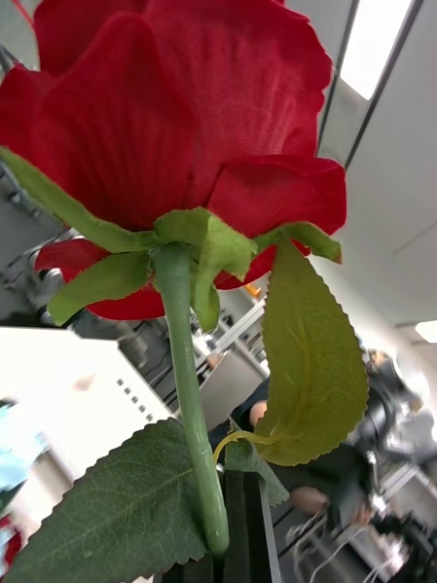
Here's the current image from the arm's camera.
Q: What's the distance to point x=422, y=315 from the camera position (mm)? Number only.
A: 4734
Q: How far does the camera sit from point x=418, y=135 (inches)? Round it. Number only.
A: 100
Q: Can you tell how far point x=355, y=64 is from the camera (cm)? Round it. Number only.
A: 247
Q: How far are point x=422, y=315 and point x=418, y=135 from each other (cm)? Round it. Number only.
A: 284
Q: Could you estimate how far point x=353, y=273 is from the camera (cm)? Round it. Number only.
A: 556
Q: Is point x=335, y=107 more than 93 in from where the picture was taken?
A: yes
